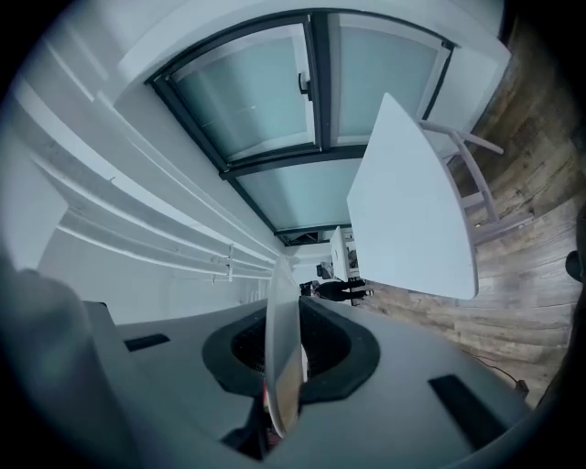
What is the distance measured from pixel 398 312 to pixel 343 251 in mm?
1179

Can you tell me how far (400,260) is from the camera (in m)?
0.410

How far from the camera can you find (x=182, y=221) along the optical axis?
1.018m

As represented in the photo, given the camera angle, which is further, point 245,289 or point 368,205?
point 245,289

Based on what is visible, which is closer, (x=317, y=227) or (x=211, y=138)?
(x=211, y=138)

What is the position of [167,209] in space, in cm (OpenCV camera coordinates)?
(-96.3, -16.8, 82.4)

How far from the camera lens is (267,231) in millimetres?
2264

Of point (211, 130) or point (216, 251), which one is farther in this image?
point (216, 251)

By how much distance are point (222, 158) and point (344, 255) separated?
1.469 m

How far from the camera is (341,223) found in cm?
251.8

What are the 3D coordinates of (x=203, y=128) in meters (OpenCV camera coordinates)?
(-0.599, -0.681, 0.693)

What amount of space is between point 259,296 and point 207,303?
5.567ft

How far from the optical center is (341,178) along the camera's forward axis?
1348mm

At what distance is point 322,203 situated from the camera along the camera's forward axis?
1806 mm

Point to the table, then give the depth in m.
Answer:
[406,201], 0.353 m

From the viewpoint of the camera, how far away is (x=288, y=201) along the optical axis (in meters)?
1.720

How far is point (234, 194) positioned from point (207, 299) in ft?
7.079

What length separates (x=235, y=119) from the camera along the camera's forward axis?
70.9 cm

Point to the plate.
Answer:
[282, 339]
